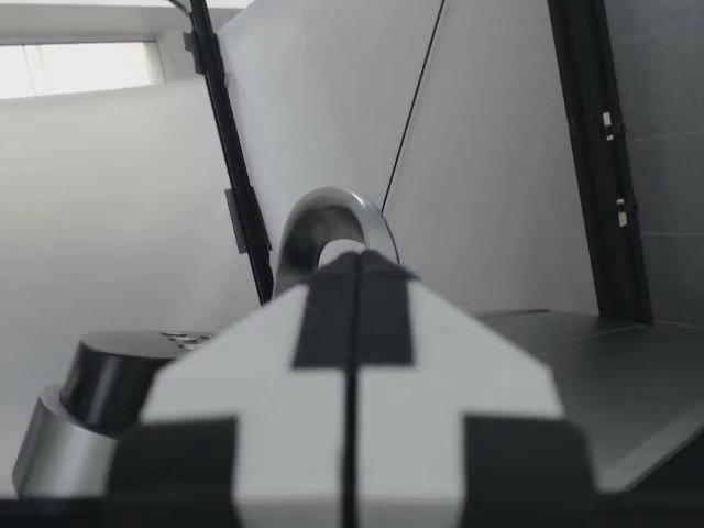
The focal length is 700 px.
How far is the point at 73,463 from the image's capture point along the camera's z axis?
0.22 m

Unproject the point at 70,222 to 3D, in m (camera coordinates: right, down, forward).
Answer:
(-0.328, -0.061, 0.825)

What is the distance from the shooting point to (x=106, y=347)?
0.797 feet

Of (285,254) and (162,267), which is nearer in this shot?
(285,254)

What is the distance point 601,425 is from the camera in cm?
24.7

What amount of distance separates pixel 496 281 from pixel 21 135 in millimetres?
605

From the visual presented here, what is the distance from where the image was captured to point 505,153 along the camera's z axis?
1.454 feet

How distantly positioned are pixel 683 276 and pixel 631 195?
0.05 metres

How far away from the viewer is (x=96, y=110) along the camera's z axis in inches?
32.60

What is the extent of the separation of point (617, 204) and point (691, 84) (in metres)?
0.07

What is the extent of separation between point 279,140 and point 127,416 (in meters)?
0.52

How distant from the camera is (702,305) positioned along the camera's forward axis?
1.159 ft

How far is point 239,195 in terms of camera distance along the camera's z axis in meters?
0.78

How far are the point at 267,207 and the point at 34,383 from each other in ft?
1.20

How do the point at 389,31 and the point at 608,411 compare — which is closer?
the point at 608,411

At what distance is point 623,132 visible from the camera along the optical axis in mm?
356

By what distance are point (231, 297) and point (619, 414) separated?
2.179 ft

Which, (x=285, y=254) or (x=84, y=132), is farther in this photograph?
(x=84, y=132)

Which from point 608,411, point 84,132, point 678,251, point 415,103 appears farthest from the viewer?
point 84,132

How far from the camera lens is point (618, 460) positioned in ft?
0.73

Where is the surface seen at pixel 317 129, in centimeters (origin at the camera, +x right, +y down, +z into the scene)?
(-2.9, -13.3, 64.3)

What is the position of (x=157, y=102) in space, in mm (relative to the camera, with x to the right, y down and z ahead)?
(-231, -208, 848)

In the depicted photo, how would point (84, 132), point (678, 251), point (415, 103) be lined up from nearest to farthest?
point (678, 251)
point (415, 103)
point (84, 132)
